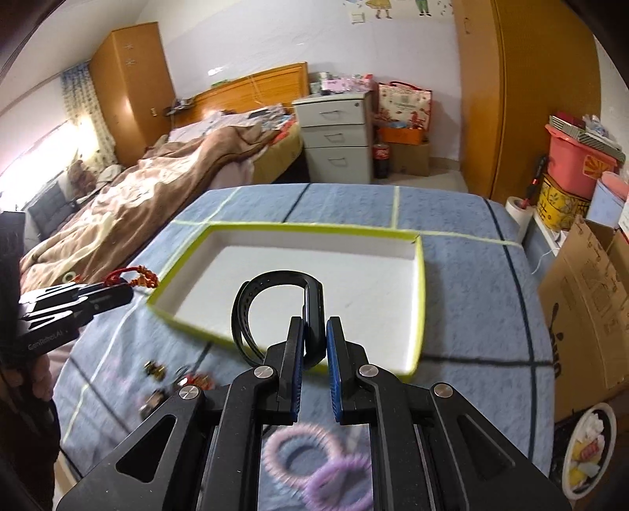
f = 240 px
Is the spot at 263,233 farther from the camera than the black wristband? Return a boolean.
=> true
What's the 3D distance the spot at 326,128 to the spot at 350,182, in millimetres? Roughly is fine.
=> ~367 millimeters
